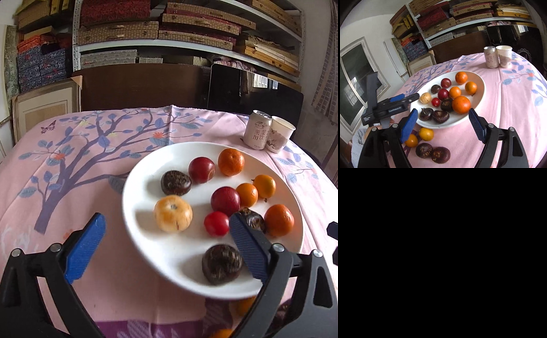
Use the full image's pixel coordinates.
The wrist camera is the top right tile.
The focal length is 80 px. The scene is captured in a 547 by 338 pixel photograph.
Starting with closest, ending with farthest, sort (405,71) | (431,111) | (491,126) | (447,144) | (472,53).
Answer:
(491,126) → (447,144) → (431,111) → (472,53) → (405,71)

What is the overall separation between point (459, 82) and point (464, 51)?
2.979 feet

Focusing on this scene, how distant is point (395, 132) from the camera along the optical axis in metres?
0.059

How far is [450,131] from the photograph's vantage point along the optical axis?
0.170m

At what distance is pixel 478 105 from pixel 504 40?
3.357 feet

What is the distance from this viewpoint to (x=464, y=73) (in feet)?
0.917

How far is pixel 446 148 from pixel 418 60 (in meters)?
1.413

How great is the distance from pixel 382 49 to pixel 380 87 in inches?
28.37

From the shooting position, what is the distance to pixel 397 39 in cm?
131.5

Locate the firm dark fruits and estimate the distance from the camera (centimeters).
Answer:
(433, 153), 11.6 centimeters

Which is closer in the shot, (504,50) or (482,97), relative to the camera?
(482,97)

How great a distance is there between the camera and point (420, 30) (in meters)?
1.053

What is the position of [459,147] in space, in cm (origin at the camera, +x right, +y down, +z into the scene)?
(3.3, 13.0, 12.6)

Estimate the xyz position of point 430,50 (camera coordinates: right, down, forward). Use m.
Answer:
(-0.215, -0.553, 1.222)

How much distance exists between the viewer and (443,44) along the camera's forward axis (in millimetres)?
1106

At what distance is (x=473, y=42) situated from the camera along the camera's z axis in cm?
91.9

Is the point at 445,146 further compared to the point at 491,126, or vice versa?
the point at 445,146

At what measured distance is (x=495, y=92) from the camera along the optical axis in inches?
7.85
